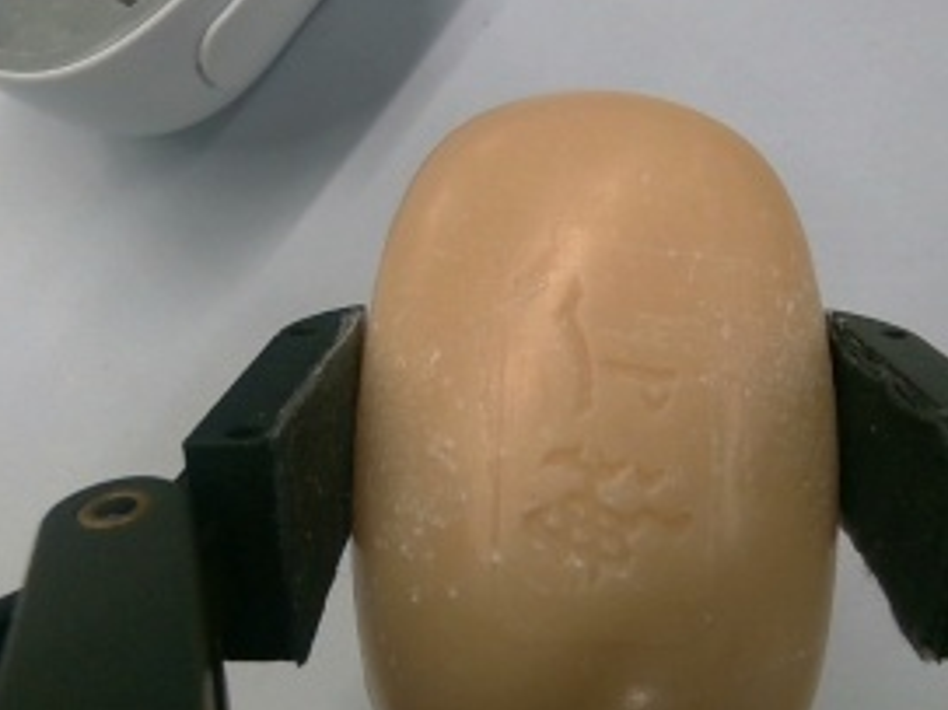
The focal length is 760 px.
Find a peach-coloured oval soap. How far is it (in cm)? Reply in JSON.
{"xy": [596, 417], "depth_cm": 8.2}
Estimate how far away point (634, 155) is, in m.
0.093
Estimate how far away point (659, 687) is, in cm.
7.8
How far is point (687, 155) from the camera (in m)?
0.095
